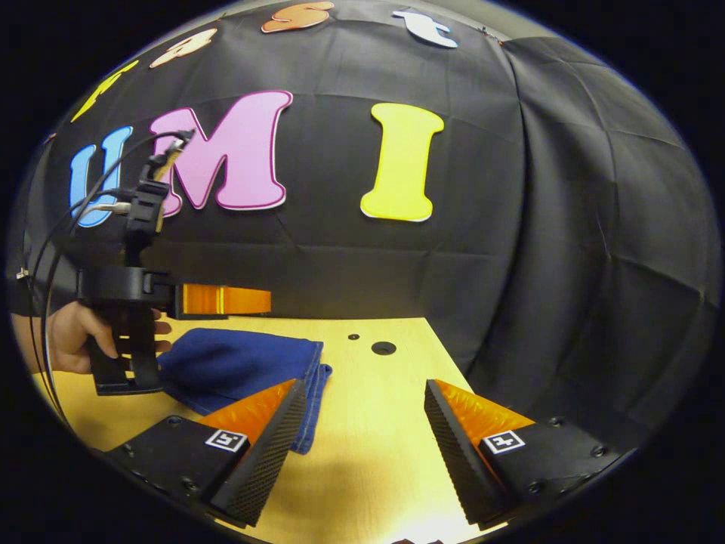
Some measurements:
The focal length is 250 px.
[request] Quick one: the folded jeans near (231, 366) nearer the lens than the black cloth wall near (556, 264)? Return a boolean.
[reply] true
